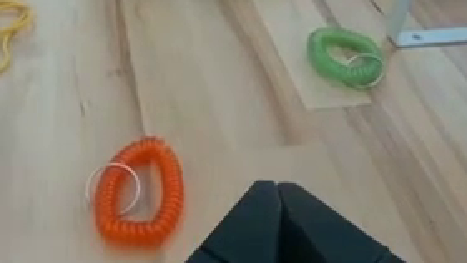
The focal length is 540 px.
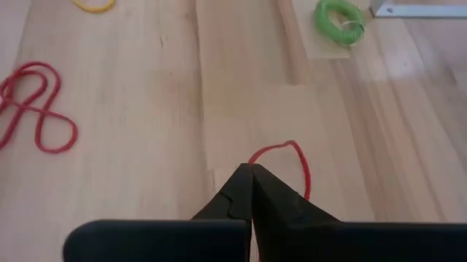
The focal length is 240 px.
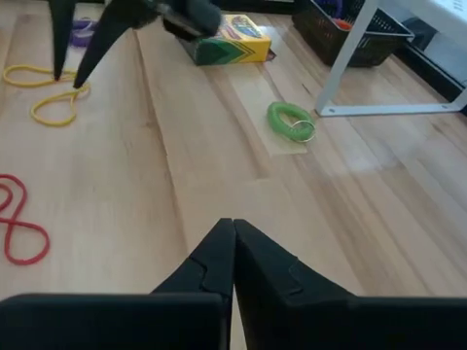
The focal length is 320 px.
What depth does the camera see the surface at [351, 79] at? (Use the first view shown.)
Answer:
Looks like 33 cm.
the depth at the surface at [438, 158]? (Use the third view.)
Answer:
That's 35 cm.
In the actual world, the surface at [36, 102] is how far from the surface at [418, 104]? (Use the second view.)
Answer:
Close to 30 cm.
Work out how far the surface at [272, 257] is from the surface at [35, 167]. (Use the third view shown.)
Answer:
That's roughly 22 cm.
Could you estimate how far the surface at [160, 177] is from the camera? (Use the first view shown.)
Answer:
26 cm.
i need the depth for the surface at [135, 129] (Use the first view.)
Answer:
The surface at [135, 129] sits about 29 cm away.
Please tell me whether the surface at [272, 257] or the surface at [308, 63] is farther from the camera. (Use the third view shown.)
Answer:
The surface at [308, 63], I'd say.
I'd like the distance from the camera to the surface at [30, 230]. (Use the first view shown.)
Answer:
It's roughly 24 cm from the lens.
